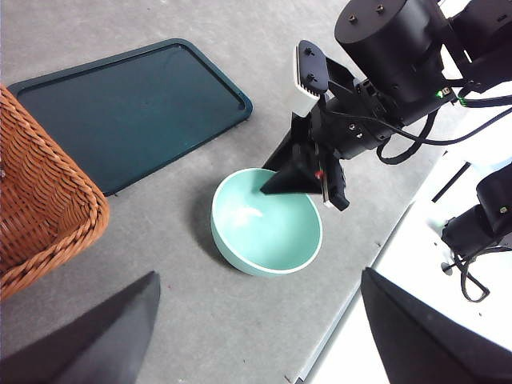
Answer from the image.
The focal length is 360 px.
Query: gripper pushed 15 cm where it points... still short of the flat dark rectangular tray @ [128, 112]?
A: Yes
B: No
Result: A: Yes
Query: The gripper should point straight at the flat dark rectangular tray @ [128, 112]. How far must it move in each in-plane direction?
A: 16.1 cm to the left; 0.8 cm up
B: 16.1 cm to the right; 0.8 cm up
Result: A: 16.1 cm to the left; 0.8 cm up
